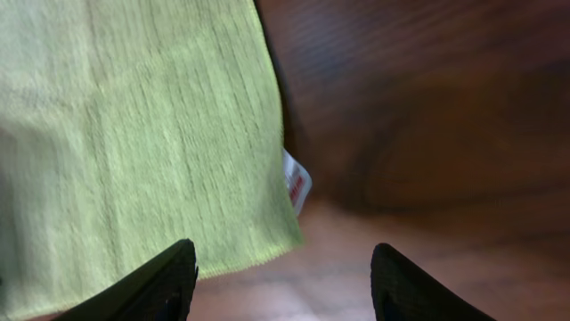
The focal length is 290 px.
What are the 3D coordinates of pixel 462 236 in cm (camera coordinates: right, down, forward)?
(8.5, 3.7, 13.5)

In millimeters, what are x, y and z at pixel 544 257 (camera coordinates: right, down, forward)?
(114, 43, 125)

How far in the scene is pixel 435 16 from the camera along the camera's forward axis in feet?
0.483

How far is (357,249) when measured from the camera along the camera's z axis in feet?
0.491

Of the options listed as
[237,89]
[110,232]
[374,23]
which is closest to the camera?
[374,23]

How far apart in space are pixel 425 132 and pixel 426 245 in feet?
0.182

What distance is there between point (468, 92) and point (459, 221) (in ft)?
0.205

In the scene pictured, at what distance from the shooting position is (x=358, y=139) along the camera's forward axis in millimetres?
154

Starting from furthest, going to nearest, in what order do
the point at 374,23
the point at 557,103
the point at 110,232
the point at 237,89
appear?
the point at 110,232, the point at 237,89, the point at 374,23, the point at 557,103

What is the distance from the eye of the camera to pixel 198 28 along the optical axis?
193 mm

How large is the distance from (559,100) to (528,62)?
21mm

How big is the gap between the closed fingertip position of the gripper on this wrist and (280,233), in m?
0.069

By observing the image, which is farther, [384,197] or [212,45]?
[212,45]

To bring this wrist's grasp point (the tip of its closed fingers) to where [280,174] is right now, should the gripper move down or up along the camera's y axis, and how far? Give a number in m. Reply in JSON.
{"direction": "up", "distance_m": 0.026}

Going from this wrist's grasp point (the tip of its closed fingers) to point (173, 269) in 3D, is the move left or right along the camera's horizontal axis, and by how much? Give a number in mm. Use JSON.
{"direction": "left", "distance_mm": 29}

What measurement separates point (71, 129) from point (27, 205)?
0.075m

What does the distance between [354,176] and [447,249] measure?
5.5cm

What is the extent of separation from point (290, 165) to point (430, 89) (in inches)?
3.24

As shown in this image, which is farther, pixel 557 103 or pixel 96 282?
pixel 96 282

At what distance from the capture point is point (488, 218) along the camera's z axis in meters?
0.133

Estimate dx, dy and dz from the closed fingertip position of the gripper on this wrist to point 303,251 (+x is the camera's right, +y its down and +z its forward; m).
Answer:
(0.012, 0.016, 0.063)

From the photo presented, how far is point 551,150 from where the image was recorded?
12.7 cm

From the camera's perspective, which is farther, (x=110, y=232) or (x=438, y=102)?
(x=110, y=232)

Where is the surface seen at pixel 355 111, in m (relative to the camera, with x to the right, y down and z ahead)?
(0.040, -0.026, 0.156)

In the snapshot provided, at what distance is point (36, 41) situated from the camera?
0.808 ft

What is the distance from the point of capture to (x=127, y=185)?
0.201 meters

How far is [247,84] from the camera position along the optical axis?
0.179 metres
